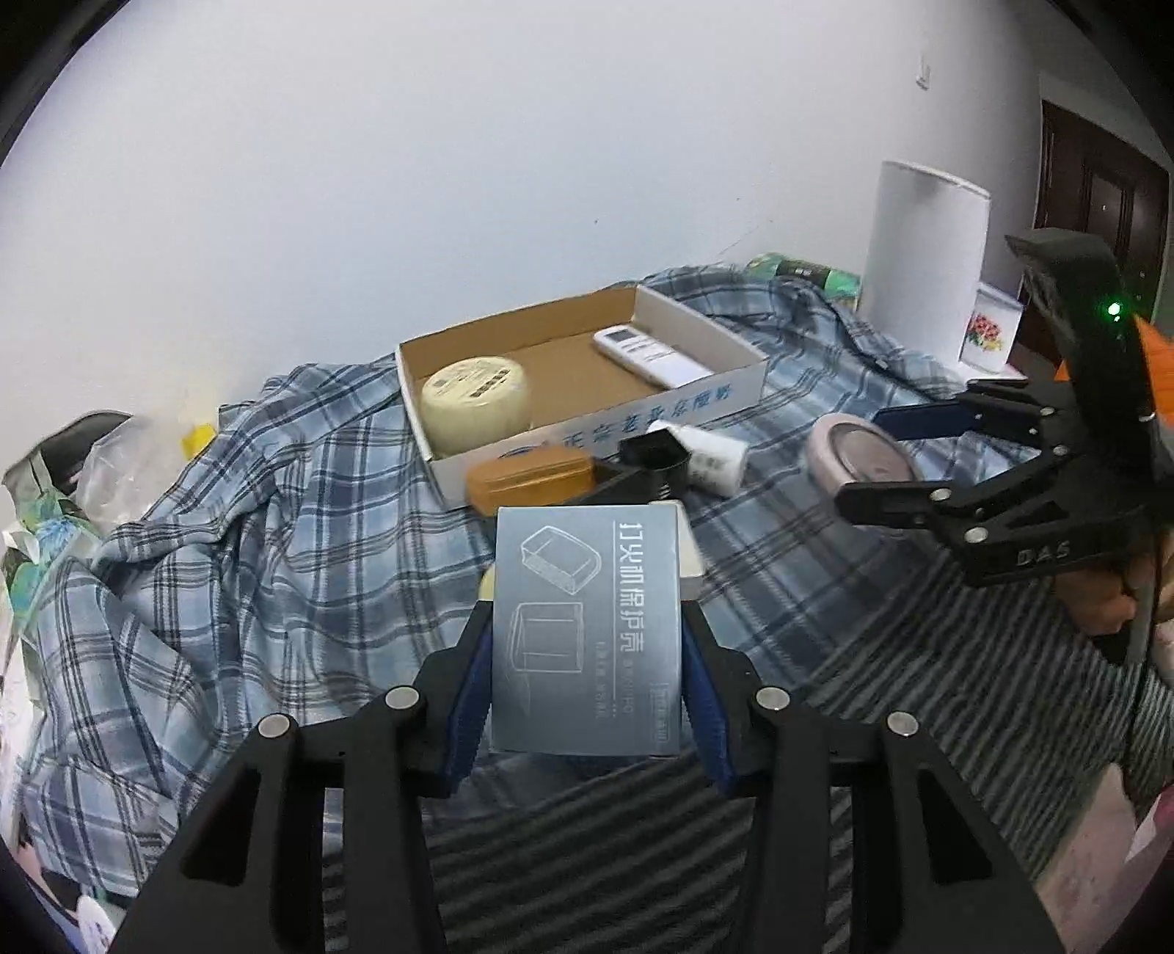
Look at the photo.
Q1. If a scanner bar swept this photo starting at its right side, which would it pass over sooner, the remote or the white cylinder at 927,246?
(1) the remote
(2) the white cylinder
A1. 2

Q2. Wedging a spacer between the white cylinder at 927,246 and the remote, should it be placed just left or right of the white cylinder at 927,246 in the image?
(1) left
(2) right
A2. 1

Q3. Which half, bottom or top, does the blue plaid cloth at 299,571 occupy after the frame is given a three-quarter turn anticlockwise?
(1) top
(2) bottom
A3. 1

